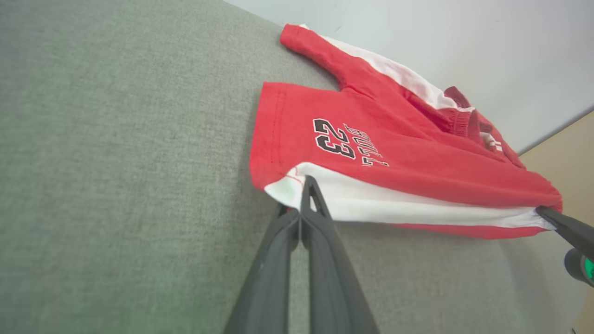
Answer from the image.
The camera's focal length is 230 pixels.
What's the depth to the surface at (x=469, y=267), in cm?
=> 21 centimeters
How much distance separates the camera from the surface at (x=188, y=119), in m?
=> 0.14 meters
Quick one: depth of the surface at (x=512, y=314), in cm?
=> 21 centimeters
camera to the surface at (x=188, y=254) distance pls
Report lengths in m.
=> 0.11 meters
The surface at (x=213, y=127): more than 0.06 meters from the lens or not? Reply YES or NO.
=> YES
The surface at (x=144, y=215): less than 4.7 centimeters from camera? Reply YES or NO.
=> NO
